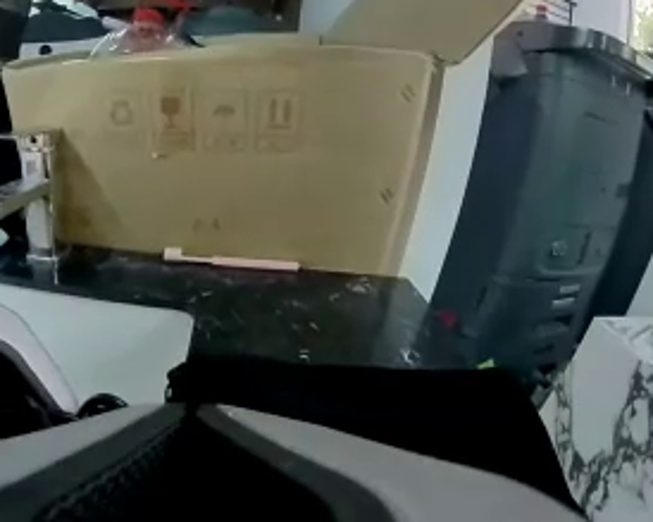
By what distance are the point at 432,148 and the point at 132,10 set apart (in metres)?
2.267

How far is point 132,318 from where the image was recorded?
1.176 feet

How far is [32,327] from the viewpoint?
33.7 centimetres

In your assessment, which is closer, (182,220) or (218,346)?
(218,346)

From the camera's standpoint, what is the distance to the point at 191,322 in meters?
0.366

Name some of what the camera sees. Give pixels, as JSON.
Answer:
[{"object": "black cloth bag", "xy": [394, 413]}]

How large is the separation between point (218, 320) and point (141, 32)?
62.8cm

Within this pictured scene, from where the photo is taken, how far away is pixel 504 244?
2.897 ft

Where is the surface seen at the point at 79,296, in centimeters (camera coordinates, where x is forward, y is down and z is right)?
(33.4, 4.6, -26.6)

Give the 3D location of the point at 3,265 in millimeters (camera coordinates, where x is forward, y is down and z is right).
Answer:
(325, 15, -389)

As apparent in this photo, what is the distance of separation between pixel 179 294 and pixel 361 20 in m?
0.644

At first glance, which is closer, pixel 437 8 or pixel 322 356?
pixel 322 356

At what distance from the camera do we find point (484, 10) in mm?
375

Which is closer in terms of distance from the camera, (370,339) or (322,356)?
(322,356)

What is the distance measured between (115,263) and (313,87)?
0.318 m

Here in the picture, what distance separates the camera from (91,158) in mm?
356

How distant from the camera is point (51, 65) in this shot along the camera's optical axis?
28.9cm

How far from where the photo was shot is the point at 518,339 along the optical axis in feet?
3.271
